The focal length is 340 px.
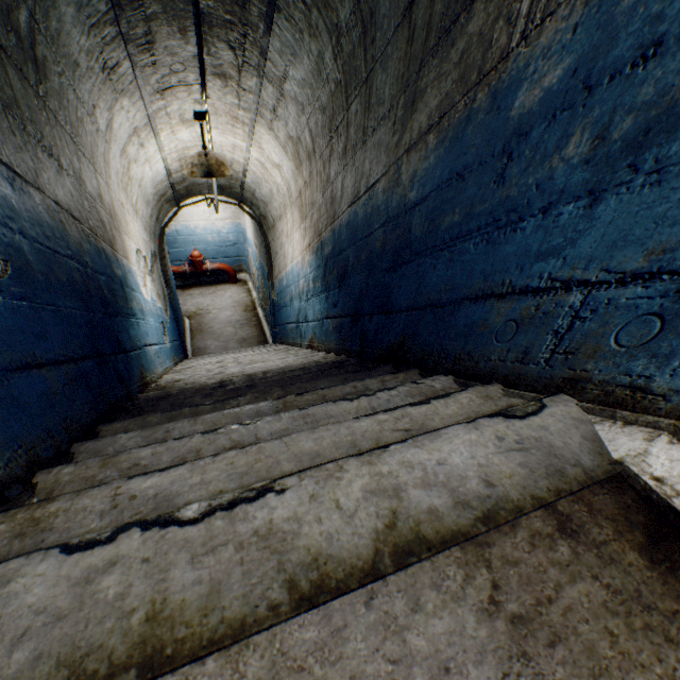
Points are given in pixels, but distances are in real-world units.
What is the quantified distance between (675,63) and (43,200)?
2275mm

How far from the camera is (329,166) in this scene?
2703 mm

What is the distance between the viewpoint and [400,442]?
945 millimetres

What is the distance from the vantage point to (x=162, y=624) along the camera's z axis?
0.59m

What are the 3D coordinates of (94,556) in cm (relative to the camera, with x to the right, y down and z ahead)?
(-48, 42, 67)

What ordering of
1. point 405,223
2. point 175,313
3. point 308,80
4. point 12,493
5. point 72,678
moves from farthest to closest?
1. point 175,313
2. point 308,80
3. point 405,223
4. point 12,493
5. point 72,678

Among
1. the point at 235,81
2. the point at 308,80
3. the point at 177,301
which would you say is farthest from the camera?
the point at 177,301

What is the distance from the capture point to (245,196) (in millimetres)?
4781

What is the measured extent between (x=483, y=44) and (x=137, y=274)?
11.0 feet

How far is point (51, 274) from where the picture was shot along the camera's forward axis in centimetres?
153

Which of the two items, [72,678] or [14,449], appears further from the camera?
[14,449]

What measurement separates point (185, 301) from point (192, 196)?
13.2 ft

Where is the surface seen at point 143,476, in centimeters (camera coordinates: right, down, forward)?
(-57, 40, 99)

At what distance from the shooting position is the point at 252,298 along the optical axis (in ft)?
28.2

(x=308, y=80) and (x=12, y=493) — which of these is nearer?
(x=12, y=493)

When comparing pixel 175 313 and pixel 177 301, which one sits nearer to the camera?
pixel 175 313

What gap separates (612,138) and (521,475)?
91cm

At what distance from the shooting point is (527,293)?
1212 mm

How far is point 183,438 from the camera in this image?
1.31m

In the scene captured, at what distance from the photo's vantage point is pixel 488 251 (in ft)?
4.42

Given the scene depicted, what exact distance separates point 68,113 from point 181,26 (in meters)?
0.90

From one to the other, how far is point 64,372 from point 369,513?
4.84ft

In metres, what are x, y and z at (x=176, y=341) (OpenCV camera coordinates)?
(-2.64, 0.03, 5.50)
